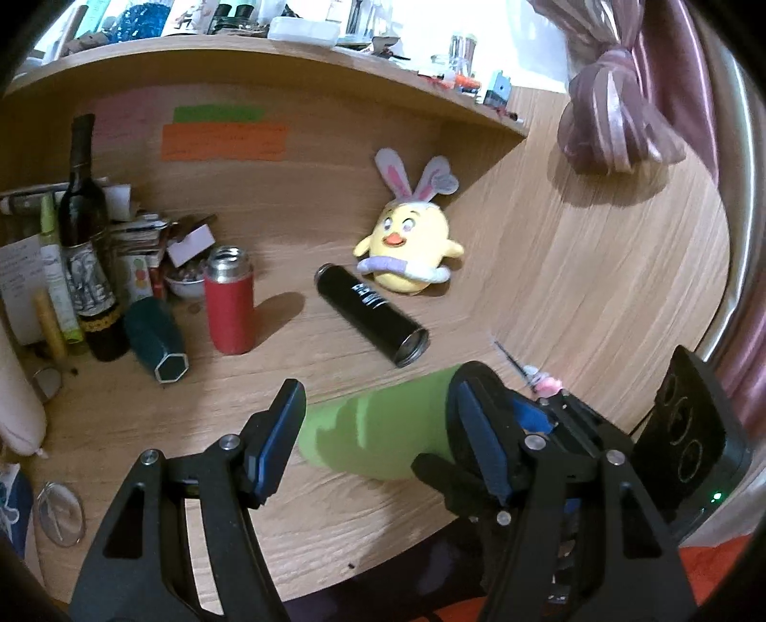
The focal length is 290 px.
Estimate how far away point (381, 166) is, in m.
0.52
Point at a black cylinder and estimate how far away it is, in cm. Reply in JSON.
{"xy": [371, 321], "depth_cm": 39.8}
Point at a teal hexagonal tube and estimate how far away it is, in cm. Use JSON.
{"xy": [156, 340], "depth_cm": 24.9}
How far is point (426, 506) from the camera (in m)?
0.23
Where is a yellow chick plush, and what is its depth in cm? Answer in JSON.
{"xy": [407, 249], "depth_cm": 51.0}
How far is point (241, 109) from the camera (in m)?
0.34
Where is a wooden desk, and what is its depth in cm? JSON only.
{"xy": [311, 345], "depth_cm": 39.9}
